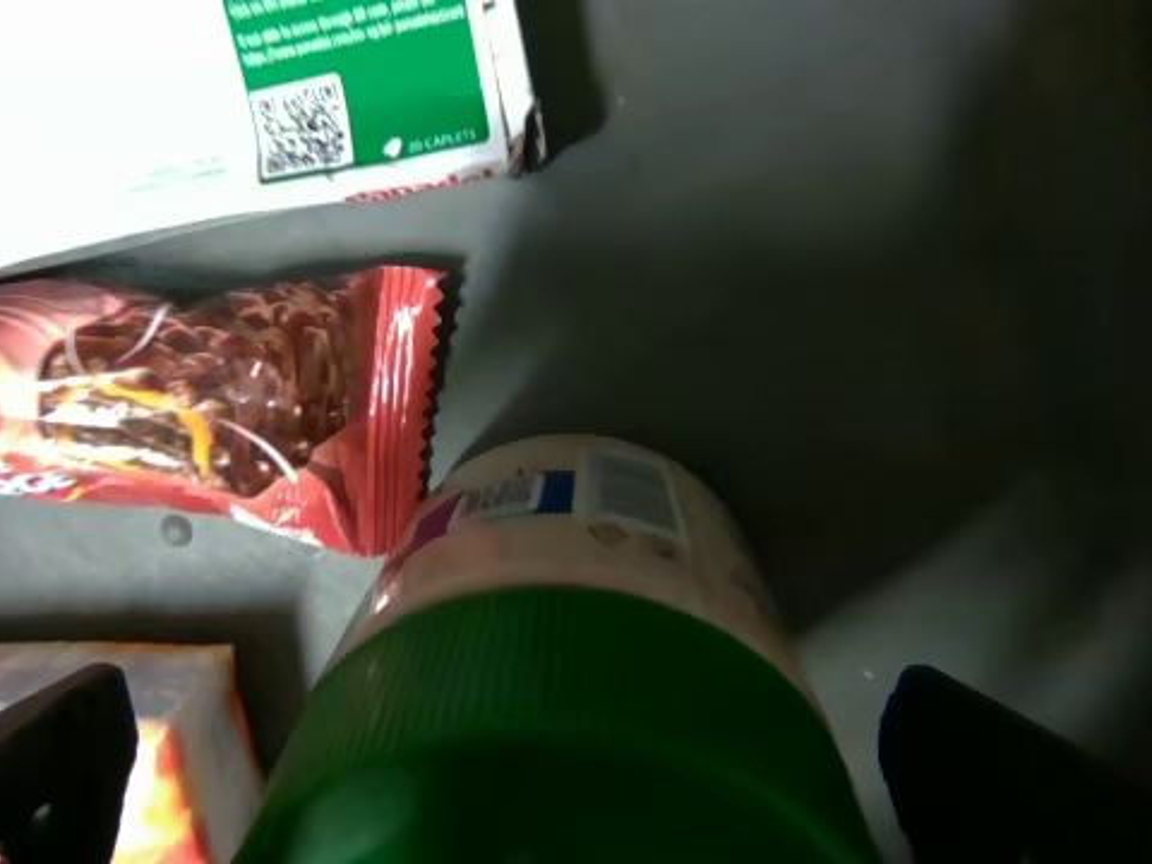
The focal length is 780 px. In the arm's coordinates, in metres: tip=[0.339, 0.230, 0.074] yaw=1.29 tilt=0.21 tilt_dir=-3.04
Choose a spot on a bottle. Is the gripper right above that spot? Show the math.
Bottle: pixel (572, 553)
Spot straight below the gripper: (521, 542)
Offset right in the image ≈ 0.008 m
Offset up in the image ≈ 0.022 m
Image right, in the arm's axes = (cos(yaw), sin(yaw)) = (cos(1.29), sin(1.29)) = (0.277, 0.961)
Image up, in the arm's axes = (-sin(yaw), cos(yaw)) = (-0.961, 0.277)
Move = offset right · image right + offset up · image up = 0.008 · (0.277, 0.961) + 0.022 · (-0.961, 0.277) = (-0.019, 0.014) m
New position = tip + move = (0.339, 0.230) + (-0.019, 0.014) = (0.320, 0.244) m
Length of the move = √((-0.019)² + 0.014²) = 0.024 m
Lined up (within 0.02 m)? 0.024 ≥ 0.02, so no
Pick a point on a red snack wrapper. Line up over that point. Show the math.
Red snack wrapper: pixel (94, 409)
Spot straight below the gripper: (521, 542)
Offset right in the image ≈ -0.069 m
Offset up in the image ≈ 0.028 m
Image right, in the arm's axes = (cos(yaw), sin(yaw)) = (cos(1.29), sin(1.29)) = (0.277, 0.961)
Image up, in the arm's axes = (-sin(yaw), cos(yaw)) = (-0.961, 0.277)
Move = offset right · image right + offset up · image up = -0.069 · (0.277, 0.961) + 0.028 · (-0.961, 0.277) = (-0.046, -0.059) m
New position = tip + move = (0.339, 0.230) + (-0.046, -0.059) = (0.293, 0.171) m
Length of the move = √((-0.046)² + (-0.059)²) = 0.075 m
Lined up already (within 0.02 m)? 0.075 ≥ 0.02, so no
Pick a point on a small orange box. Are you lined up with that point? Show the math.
Small orange box: pixel (176, 699)
Spot straight below the gripper: (521, 542)
Offset right in the image ≈ -0.061 m
Offset up in the image ≈ -0.025 m
Image right, in the arm's axes = (cos(yaw), sin(yaw)) = (cos(1.29), sin(1.29)) = (0.277, 0.961)
Image up, in the arm's axes = (-sin(yaw), cos(yaw)) = (-0.961, 0.277)
Move = offset right · image right + offset up · image up = -0.061 · (0.277, 0.961) + (-0.025) · (-0.961, 0.277) = (0.007, -0.066) m
New position = tip + move = (0.339, 0.230) + (0.007, -0.066) = (0.346, 0.164) m
Length of the move = √(0.007² + (-0.066)²) = 0.066 m
Lined up (within 0.02 m)? 0.066 ≥ 0.02, so no
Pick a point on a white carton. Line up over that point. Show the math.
White carton: pixel (94, 121)
Spot straight below the gripper: (521, 542)
Offset right in the image ≈ -0.062 m
Offset up in the image ≈ 0.072 m
Image right, in the arm's axes = (cos(yaw), sin(yaw)) = (cos(1.29), sin(1.29)) = (0.277, 0.961)
Image up, in the arm's axes = (-sin(yaw), cos(yaw)) = (-0.961, 0.277)
Move = offset right · image right + offset up · image up = -0.062 · (0.277, 0.961) + 0.072 · (-0.961, 0.277) = (-0.086, -0.040) m
New position = tip + move = (0.339, 0.230) + (-0.086, -0.040) = (0.253, 0.190) m
Length of the move = √((-0.086)² + (-0.040)²) = 0.095 m
Lined up already (within 0.02 m)? 0.095 ≥ 0.02, so no
